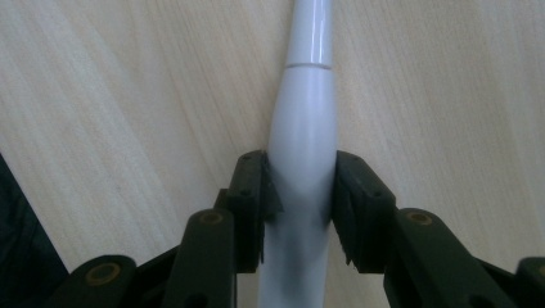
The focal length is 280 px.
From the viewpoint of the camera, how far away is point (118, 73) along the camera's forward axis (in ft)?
0.357

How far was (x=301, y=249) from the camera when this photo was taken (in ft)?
0.292

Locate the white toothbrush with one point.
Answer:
[302, 135]

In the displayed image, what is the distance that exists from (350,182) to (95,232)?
11.0cm

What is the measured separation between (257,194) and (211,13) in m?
0.075

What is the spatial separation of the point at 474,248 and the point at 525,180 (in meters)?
0.038

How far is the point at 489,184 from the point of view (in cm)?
12.5

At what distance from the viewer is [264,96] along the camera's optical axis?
4.45 inches

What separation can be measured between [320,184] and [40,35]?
11.7 cm

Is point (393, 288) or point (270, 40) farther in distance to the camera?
point (270, 40)

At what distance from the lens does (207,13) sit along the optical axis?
4.18 inches

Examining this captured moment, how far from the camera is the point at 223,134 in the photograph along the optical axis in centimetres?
11.5

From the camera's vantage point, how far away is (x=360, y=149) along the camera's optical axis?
0.391 ft

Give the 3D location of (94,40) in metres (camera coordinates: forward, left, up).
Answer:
(0.106, 0.068, 0.043)

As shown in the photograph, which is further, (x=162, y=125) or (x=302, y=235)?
(x=162, y=125)

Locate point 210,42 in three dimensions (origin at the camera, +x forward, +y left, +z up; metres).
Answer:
(0.108, 0.024, 0.043)

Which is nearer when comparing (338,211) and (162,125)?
(338,211)

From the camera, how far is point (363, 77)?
11.4cm
